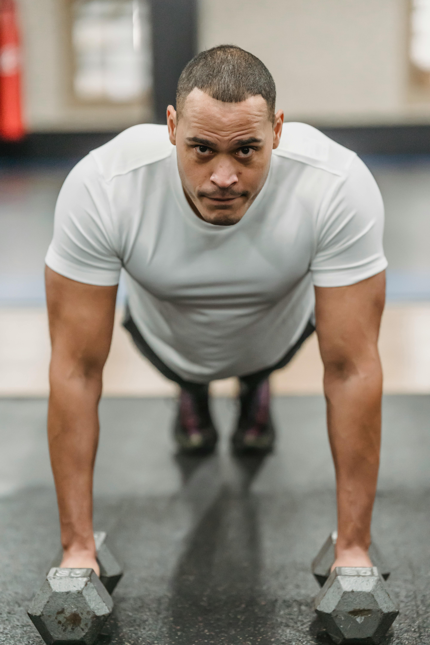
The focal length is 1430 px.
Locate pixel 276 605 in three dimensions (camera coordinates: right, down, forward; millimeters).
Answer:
(109, 503, 2539)

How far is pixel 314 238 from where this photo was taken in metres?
2.31

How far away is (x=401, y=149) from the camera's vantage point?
14.7 meters

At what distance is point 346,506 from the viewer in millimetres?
2391

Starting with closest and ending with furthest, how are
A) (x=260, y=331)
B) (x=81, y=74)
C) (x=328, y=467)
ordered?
(x=260, y=331) → (x=328, y=467) → (x=81, y=74)

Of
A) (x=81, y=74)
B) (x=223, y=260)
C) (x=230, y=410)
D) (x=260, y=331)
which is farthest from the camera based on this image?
(x=81, y=74)

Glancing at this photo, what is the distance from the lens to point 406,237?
27.7ft

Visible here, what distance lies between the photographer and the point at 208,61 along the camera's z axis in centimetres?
201

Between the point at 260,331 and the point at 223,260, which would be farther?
the point at 260,331

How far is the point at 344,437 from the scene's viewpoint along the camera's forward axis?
2385 millimetres

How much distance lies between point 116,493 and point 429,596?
3.36 ft

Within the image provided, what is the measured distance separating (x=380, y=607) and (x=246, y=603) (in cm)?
40

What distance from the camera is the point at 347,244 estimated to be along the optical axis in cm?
226

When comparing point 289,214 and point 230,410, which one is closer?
point 289,214

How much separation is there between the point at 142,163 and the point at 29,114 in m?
13.2

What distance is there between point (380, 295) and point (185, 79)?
52 centimetres

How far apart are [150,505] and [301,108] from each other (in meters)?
12.1

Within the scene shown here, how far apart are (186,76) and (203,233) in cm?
36

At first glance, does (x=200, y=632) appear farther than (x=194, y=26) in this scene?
No

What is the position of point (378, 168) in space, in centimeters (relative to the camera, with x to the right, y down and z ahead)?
(156, -147, 1361)

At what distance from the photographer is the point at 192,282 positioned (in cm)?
242

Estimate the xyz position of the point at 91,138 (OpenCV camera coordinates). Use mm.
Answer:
(-1285, -1919, 14852)

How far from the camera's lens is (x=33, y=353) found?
203 inches
